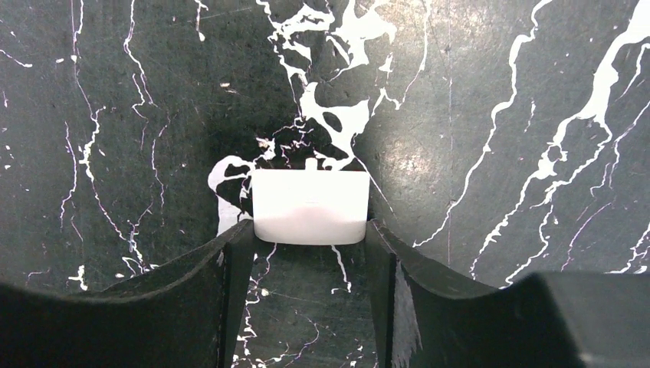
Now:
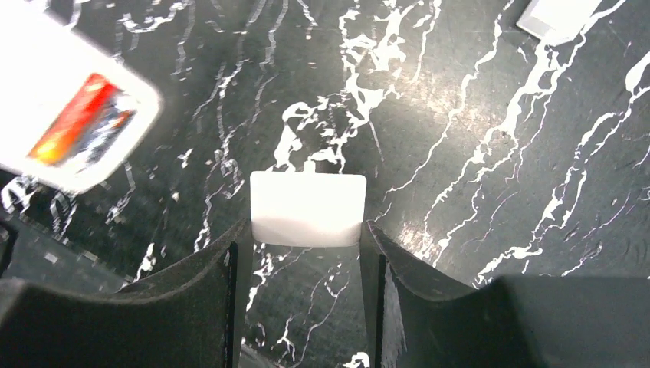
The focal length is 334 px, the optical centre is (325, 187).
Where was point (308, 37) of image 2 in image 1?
[200, 36]
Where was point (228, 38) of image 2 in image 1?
[50, 76]
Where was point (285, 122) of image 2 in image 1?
[216, 192]
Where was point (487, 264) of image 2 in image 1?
hidden
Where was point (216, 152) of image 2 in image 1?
[126, 259]
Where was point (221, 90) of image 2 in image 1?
[86, 167]
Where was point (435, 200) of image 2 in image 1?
[484, 243]
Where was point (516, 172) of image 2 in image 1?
[608, 176]
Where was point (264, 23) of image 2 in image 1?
[103, 29]
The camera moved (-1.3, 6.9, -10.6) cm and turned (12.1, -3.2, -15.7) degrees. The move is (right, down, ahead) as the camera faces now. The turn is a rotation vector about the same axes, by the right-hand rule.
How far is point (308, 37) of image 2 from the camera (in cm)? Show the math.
Match in image 1: (200, 36)
Lens distortion: small
Without the rotation = (200, 36) rotated by (-12.1, 3.2, 15.7) degrees = (261, 93)
Disparity in y = 93 - 37 = 56 px
Pixels from centre = 93 - 187 = -94 px
Depth = (focal length · move down - pixels from centre · move ahead) / disparity = (334 · 6.9 - (-94) · (-10.6)) / 56 = (2304.6 - 996.4) / 56 = 1308.2 / 56 = 23.4 cm
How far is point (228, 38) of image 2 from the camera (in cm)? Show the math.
Match in image 1: (50, 76)
Lens distortion: small
Without the rotation = (50, 76) rotated by (-12.1, 3.2, 15.7) degrees = (122, 93)
Disparity in x = 122 - 228 = -106 px
Pixels from centre = 122 - 325 = -203 px
Depth = (focal length · move right - pixels from centre · move ahead) / disparity = (334 · (-1.3) - (-203) · (-10.6)) / (-106) = (-434.2 - 2151.8) / (-106) = -2586 / (-106) = 24.4 cm
